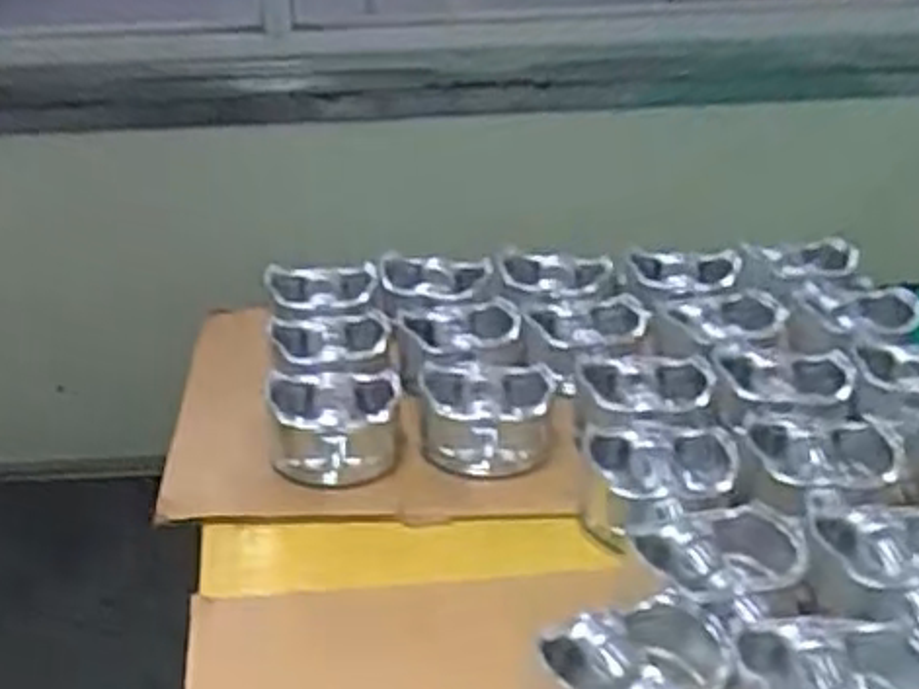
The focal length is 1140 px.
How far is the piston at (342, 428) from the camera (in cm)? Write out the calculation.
Endpoints: (270, 428), (399, 428)
Real size ≈ 7.7 cm
Apparent size = 399 - 270 = 129 px
Distance = focal length * real size / apparent size = 1140 * 7.7 / 129 = 68.0 cm
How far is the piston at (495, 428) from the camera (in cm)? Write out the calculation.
Endpoints: (419, 419), (553, 419)
Real size ≈ 8.0 cm
Apparent size = 553 - 419 = 134 px
Distance = focal length * real size / apparent size = 1140 * 8.0 / 134 = 68.1 cm
